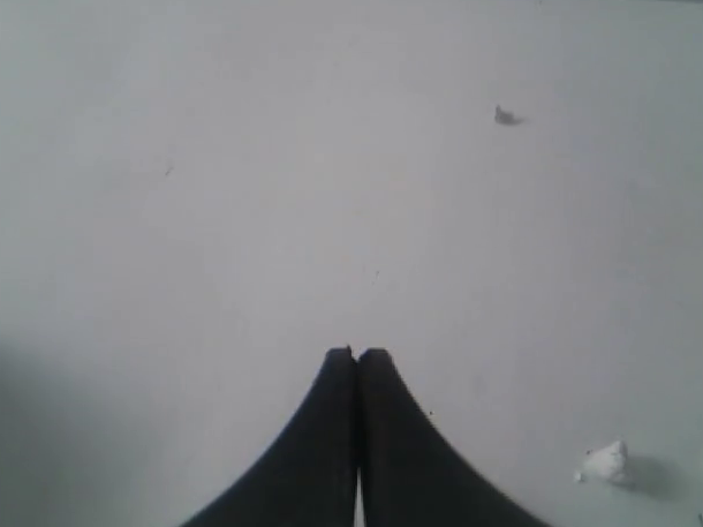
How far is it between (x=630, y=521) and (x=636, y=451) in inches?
1.40

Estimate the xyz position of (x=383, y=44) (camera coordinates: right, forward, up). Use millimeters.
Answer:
(29, 520, 203)

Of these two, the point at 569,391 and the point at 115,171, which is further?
the point at 115,171

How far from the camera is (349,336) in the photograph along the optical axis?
34.4cm

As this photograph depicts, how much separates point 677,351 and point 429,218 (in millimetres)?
168

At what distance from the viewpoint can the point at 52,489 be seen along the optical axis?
29.9cm

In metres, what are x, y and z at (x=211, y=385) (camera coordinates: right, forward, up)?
(-0.080, 0.329, -0.070)

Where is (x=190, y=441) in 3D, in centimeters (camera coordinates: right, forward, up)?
(-8.6, 31.1, -9.5)

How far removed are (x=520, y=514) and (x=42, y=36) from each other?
2.065 ft

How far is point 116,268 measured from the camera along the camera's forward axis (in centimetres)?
38.1

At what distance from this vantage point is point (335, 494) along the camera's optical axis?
6.9 cm

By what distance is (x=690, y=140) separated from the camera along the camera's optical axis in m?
0.432

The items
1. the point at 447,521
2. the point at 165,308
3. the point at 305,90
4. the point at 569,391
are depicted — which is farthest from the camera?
the point at 305,90

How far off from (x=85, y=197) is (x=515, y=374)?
1.061 ft

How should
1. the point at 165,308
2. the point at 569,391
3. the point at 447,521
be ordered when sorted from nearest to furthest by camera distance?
the point at 447,521, the point at 569,391, the point at 165,308

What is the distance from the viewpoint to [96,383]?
33.3 centimetres

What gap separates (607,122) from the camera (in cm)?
44.7

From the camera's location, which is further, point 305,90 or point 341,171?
point 305,90

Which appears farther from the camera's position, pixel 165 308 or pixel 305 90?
pixel 305 90

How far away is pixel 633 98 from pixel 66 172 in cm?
45.3

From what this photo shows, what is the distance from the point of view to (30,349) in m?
0.347

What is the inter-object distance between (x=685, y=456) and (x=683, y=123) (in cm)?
26.7

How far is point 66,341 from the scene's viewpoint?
35.0cm
